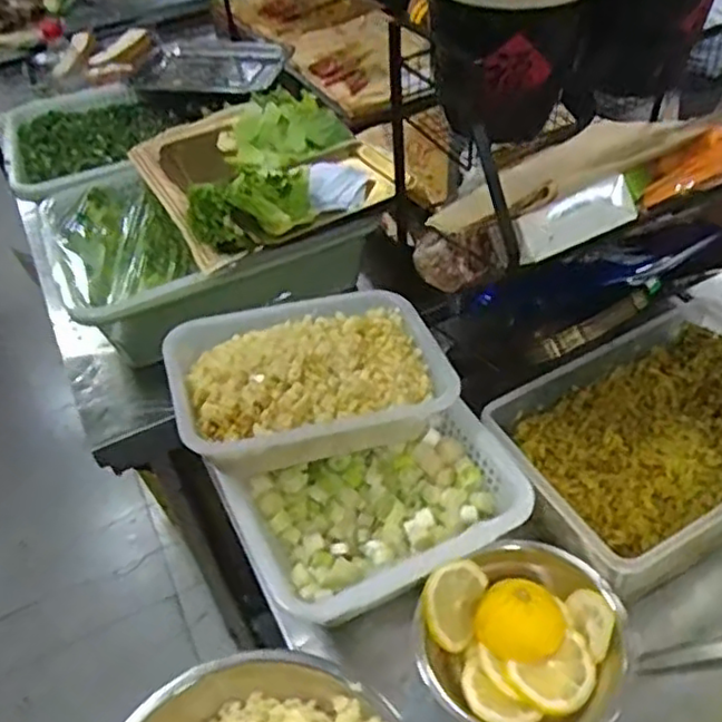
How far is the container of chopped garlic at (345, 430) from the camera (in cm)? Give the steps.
Opposite edges: (174, 417), (448, 360)
Real span ≈ 26.8 cm
Span in the image = √((448 − 174)² + (417 − 360)²) = 280 px
Focal length ≈ 730 px
Depth = focal length × real span ÷ span in the image = 730 × 26.8 ÷ 280 = 69.9 cm
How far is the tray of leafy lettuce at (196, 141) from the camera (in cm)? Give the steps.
Opposite edges: (170, 218), (359, 141)
Real span ≈ 25.8 cm
Span in the image = √((359 − 170)² + (218 − 141)²) = 204 px
Depth = focal length × real span ÷ span in the image = 730 × 25.8 ÷ 204 = 92.3 cm
